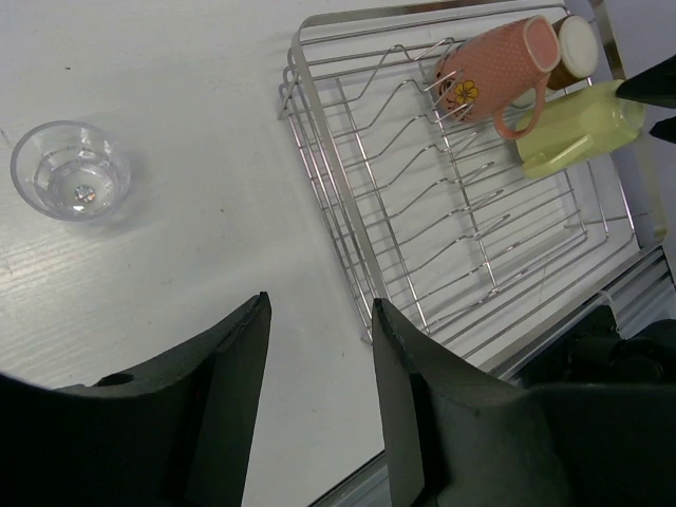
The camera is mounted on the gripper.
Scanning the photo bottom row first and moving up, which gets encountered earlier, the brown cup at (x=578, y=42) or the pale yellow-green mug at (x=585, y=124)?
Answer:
the pale yellow-green mug
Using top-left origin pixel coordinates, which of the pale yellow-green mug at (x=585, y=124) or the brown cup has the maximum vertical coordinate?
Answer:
the pale yellow-green mug
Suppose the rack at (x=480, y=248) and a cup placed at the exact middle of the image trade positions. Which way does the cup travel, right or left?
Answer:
right
